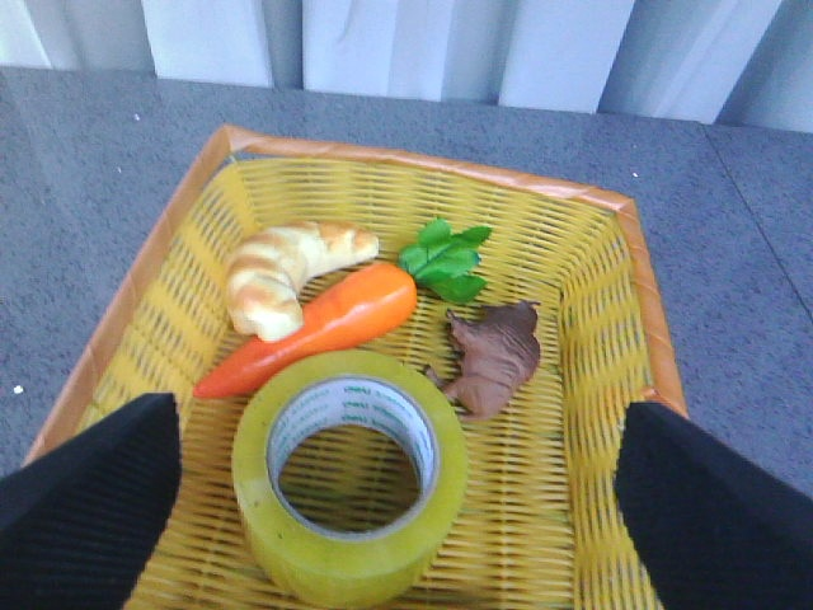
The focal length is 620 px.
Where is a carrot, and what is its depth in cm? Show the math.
Location: (374, 299)
Edges: (193, 390), (413, 281)
Size in the image = sqrt((413 - 193)^2 + (390 - 281)^2) = 246 px
True size: about 14.1 cm
Distance from the camera = focal length * true size / size in the image = 620 * 14.1 / 246 = 35.5 cm
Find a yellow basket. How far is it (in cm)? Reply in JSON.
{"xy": [537, 539], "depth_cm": 32.6}
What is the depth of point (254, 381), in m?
0.352
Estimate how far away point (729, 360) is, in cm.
43.0
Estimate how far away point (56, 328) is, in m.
0.385
